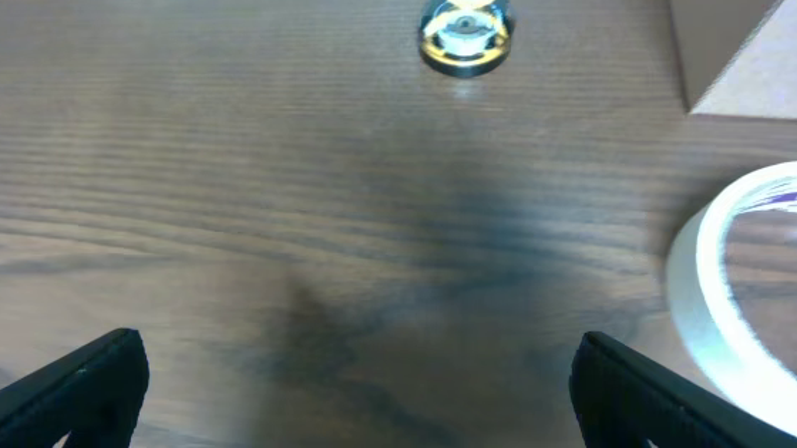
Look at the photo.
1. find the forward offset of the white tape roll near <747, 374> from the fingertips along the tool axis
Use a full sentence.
To be level with the white tape roll near <747, 374>, the gripper must still advance 2.6 cm.
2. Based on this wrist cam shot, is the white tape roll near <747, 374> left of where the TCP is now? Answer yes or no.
No
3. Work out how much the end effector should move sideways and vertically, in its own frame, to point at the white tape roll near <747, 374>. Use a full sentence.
The sideways and vertical offset from the gripper's axis to the white tape roll near <747, 374> is 11.5 cm right and 3.4 cm down.
